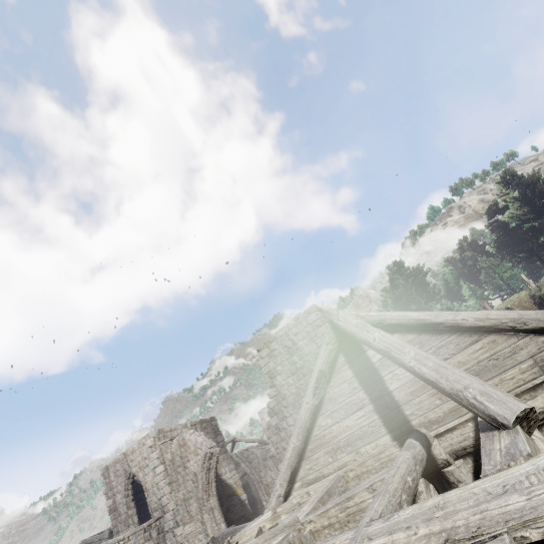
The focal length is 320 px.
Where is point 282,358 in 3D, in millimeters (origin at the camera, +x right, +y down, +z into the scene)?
(555, 4727, 17021)

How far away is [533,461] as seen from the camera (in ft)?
8.62

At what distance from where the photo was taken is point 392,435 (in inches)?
281

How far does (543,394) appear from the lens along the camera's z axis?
5986mm

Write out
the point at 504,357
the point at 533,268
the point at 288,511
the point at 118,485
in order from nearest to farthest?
the point at 288,511, the point at 504,357, the point at 118,485, the point at 533,268

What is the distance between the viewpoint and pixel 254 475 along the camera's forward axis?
15.9 metres

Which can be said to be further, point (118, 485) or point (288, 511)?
point (118, 485)

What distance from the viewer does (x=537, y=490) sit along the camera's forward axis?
6.35 feet

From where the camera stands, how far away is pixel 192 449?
724 inches

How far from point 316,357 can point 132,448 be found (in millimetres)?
14066

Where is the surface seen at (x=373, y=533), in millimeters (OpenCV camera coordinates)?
(1032, 2671, 3105)

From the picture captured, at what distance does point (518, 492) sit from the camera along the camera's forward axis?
203 centimetres

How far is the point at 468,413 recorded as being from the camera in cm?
647

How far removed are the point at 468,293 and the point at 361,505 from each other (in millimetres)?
53304

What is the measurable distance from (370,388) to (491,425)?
12.1ft

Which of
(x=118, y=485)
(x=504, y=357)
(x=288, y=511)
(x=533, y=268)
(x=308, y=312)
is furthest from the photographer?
(x=533, y=268)

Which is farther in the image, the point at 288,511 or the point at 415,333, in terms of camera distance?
the point at 415,333

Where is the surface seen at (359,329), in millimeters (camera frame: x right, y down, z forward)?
(1902, 1277, 6919)

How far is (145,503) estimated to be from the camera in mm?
21721

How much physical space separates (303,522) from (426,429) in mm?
3349

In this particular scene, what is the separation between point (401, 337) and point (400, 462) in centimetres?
315

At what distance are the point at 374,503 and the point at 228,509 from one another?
69.0 feet

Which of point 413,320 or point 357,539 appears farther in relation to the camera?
point 413,320
